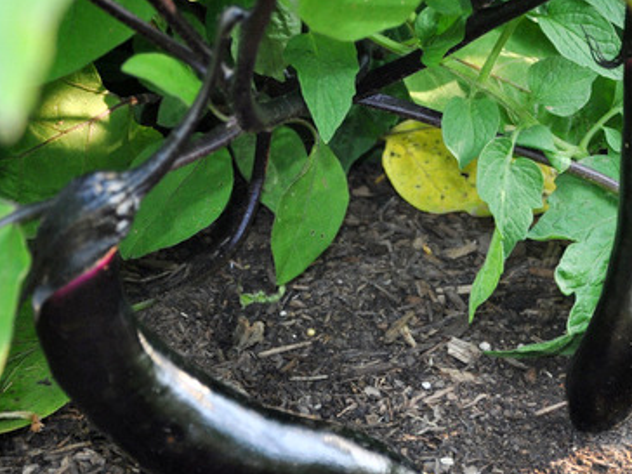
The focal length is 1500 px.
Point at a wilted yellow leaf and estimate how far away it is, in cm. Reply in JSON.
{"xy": [436, 172], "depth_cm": 83.4}
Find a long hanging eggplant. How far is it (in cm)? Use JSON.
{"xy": [177, 386], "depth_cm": 62.1}
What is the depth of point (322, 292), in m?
0.786
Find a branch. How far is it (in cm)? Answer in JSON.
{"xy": [521, 150], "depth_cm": 74.9}
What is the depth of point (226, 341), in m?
0.754
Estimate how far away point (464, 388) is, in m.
0.736
